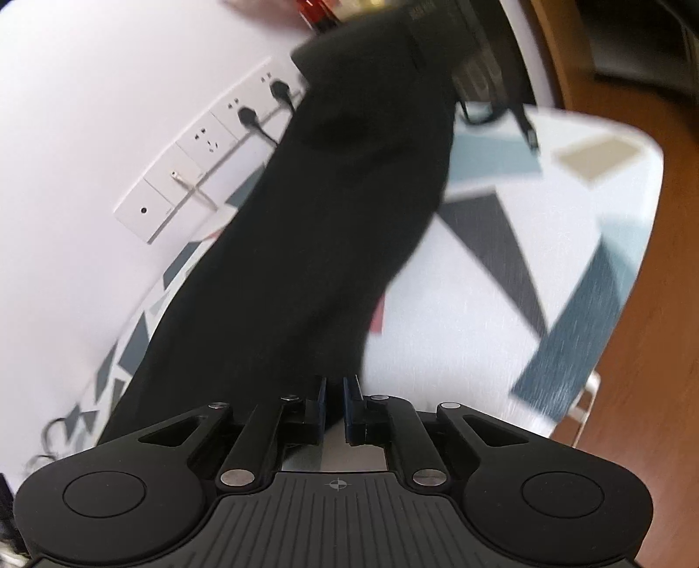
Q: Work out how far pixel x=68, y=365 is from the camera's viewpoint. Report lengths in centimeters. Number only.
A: 50.5
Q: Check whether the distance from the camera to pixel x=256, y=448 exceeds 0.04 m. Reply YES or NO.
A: YES
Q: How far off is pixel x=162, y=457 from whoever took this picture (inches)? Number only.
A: 2.2
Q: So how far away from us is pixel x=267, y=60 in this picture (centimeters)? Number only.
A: 49.3
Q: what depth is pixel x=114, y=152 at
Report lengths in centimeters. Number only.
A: 41.1
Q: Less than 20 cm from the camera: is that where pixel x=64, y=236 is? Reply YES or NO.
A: NO
